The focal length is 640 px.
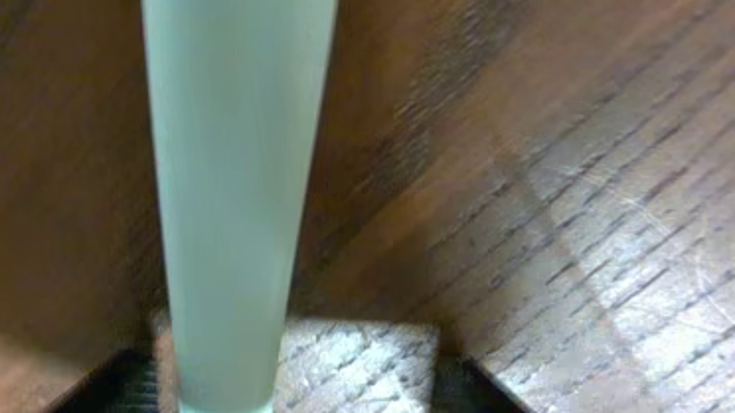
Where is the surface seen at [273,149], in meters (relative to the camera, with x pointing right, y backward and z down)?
(-0.012, -0.077, -0.007)

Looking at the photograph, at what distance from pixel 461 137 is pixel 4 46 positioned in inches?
2.31

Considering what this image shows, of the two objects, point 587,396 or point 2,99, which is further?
point 587,396

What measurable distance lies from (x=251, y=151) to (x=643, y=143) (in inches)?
1.94

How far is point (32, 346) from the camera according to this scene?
9.4 cm

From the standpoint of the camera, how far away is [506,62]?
0.079 metres

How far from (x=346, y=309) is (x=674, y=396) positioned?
0.051 m

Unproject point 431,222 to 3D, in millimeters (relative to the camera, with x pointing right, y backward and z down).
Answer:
(8, -88, 2)

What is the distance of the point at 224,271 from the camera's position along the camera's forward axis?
0.277ft

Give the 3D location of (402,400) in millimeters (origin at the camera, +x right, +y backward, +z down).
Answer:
(5, -101, 29)

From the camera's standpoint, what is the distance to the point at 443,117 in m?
0.082

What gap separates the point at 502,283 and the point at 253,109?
0.141 ft

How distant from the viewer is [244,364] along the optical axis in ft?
0.305

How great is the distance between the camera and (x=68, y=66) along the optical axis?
0.076 meters

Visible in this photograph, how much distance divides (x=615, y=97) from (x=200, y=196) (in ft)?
0.173

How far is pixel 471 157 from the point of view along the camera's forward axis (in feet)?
0.276

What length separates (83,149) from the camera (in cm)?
8.1

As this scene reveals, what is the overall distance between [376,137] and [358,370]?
0.037 metres

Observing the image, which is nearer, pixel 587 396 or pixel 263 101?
pixel 263 101

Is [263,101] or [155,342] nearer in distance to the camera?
[263,101]

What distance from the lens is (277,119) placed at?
0.075m
